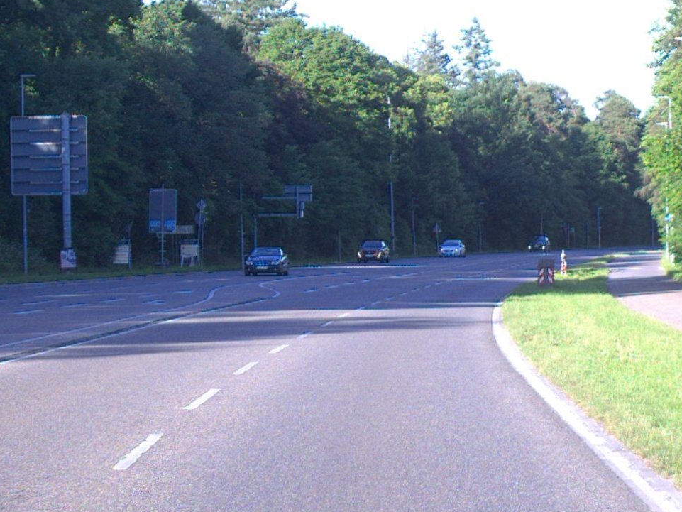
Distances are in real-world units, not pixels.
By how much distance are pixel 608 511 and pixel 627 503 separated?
563 millimetres

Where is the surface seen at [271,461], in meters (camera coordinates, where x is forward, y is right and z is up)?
(16.81, -0.48, -1.41)

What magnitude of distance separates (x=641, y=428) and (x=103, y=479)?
5.40m

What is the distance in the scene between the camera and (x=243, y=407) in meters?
22.3

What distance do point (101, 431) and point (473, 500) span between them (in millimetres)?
5820

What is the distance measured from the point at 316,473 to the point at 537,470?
1.51 m

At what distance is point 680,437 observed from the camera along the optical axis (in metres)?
18.2

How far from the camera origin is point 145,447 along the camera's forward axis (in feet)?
58.6

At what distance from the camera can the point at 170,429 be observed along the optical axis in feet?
64.1

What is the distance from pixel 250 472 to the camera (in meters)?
15.9

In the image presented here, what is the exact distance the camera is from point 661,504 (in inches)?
564

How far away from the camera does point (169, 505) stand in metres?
14.0

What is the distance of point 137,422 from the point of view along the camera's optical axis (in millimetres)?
20432

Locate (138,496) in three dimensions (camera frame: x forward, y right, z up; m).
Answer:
(14.43, -1.20, -1.41)

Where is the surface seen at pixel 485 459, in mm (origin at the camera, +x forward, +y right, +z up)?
(17053, 1017, -1414)

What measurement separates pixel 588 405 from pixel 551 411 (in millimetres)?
916

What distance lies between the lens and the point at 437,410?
22086 mm
